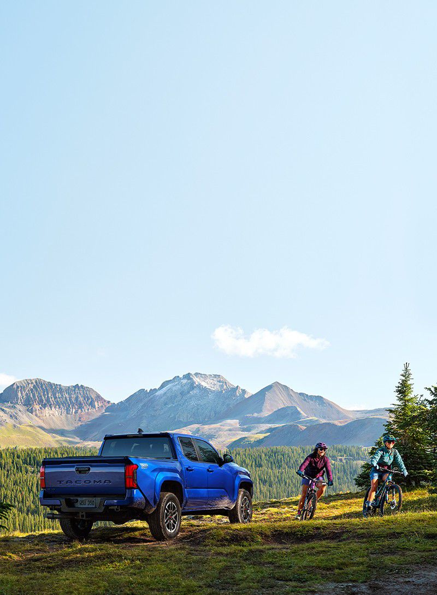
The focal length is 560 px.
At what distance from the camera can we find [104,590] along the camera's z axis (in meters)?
8.41

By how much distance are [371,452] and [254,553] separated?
2157 cm

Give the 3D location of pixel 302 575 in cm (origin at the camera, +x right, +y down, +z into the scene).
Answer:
(132, 438, 883)

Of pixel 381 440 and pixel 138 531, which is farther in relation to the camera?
pixel 381 440

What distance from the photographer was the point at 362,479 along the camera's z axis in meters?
31.3

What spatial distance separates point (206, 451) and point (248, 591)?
6988 millimetres

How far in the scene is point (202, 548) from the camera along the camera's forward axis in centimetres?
1116

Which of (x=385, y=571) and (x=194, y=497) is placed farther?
(x=194, y=497)

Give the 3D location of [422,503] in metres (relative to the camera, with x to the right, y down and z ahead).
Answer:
(7.07, 7.13, 19.42)

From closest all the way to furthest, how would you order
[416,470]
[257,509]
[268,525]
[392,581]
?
[392,581], [268,525], [257,509], [416,470]

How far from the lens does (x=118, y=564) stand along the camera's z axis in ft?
32.6

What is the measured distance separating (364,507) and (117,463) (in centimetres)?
767

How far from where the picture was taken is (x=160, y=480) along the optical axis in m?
12.3

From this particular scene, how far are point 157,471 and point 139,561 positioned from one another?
2576 mm

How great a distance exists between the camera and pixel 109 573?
30.6 ft

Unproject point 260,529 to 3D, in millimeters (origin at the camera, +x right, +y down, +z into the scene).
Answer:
(928, 5097, 12289)

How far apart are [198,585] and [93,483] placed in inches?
168

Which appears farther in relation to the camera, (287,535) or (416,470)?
(416,470)

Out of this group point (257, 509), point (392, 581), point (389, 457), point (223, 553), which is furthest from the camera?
point (257, 509)

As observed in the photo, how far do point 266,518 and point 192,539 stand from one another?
753 centimetres

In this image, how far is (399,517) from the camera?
13062mm

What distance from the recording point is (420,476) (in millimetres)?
27078

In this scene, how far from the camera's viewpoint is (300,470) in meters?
15.4
